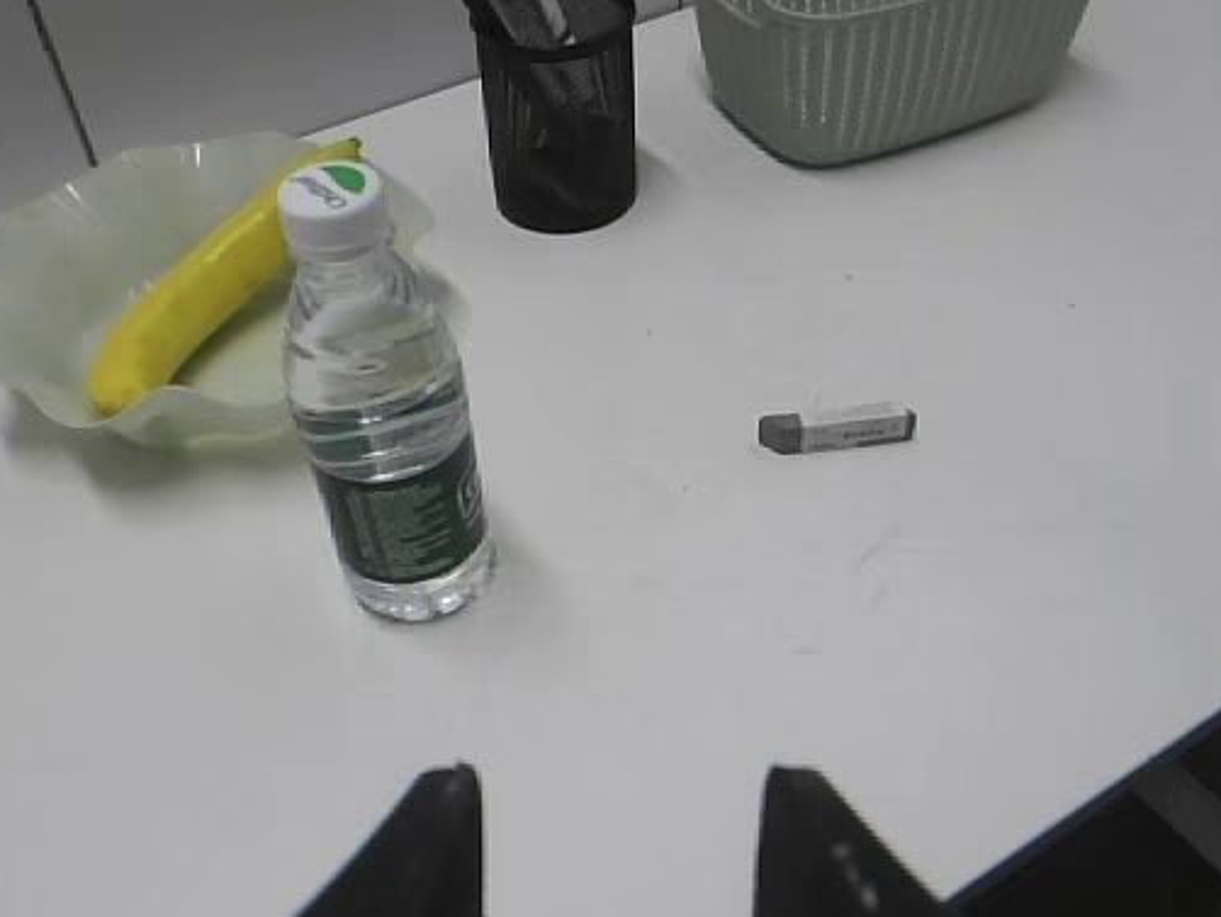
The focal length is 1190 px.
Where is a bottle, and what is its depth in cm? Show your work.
Position in the image: (387, 419)
Endpoints: (295, 412), (464, 375)
Size in pixels = sqrt((464 - 295)^2 + (412 - 375)^2) = 173 px
Actual size ≈ 5.5 cm
Distance from the camera = focal length * actual size / size in pixels = 1190 * 5.5 / 173 = 37.8 cm
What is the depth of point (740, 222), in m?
0.624
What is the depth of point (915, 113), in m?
0.634
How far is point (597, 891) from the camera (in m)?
0.376
